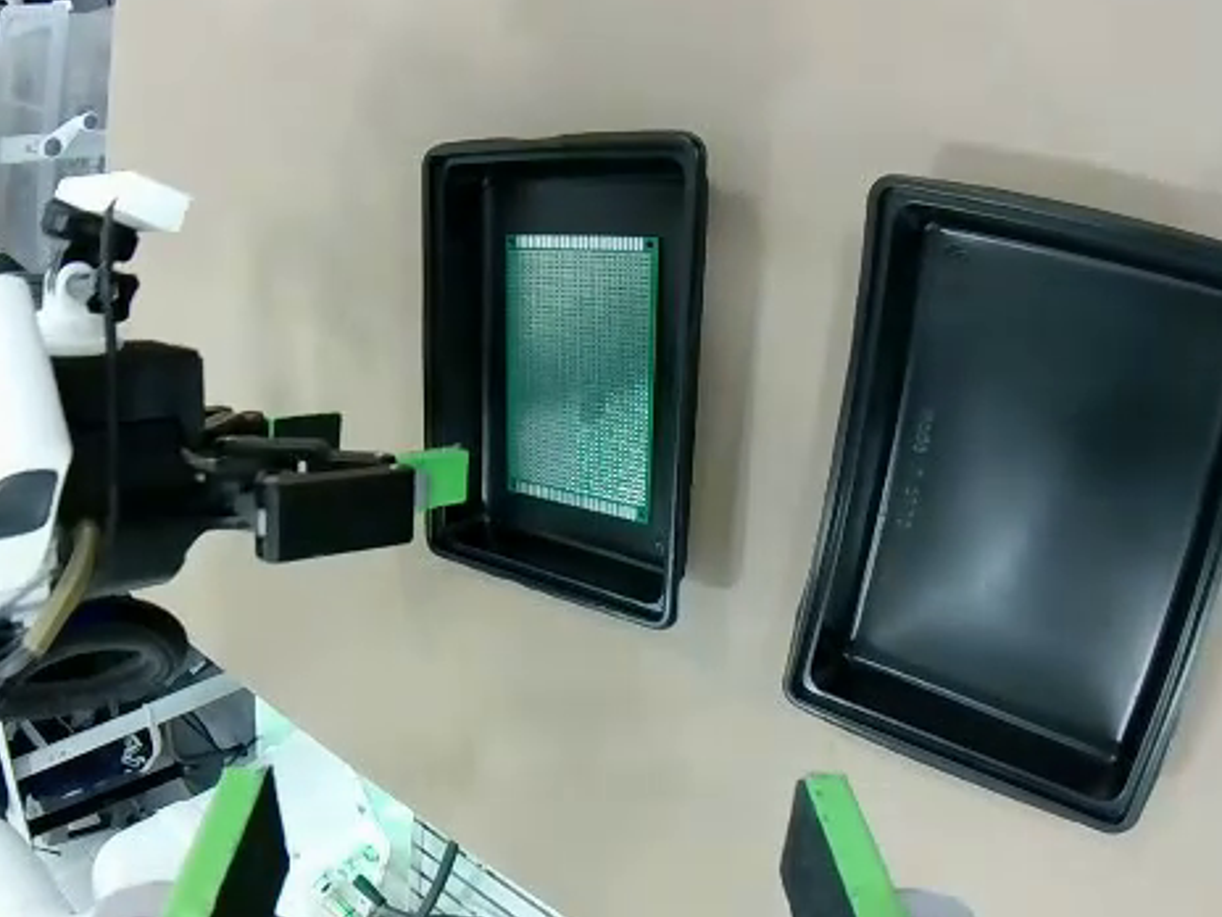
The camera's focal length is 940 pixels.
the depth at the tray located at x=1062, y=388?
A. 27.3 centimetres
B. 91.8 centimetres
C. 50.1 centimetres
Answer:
A.
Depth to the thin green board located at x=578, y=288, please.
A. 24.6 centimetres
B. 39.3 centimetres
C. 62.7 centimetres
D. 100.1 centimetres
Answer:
B.
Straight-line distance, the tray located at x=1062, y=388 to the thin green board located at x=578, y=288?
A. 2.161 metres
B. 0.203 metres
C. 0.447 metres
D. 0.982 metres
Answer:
B.
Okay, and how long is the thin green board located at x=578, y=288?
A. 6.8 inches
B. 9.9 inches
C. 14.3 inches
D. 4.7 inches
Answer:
D.
